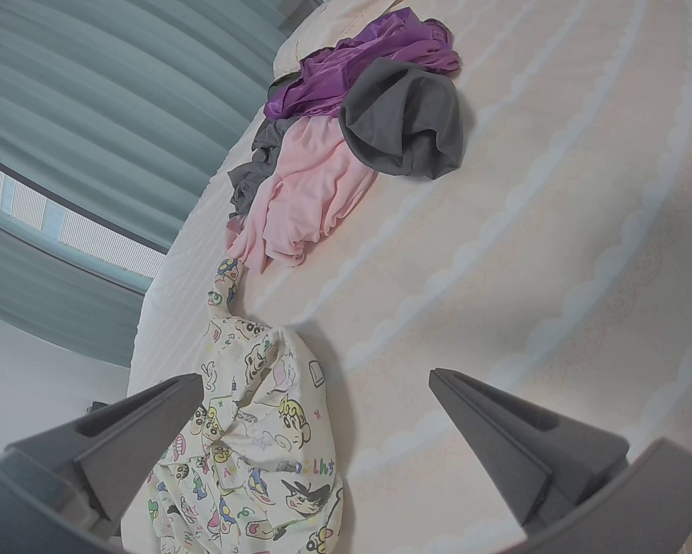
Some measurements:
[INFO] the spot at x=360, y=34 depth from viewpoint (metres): 0.345
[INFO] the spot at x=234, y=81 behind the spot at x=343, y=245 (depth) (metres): 0.762
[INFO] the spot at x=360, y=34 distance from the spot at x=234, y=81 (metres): 1.118
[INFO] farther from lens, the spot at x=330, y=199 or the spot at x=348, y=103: spot at x=330, y=199
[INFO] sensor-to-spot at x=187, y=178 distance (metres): 1.238
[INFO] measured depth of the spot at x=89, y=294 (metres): 1.346
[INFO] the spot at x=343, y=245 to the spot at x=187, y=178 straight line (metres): 1.464
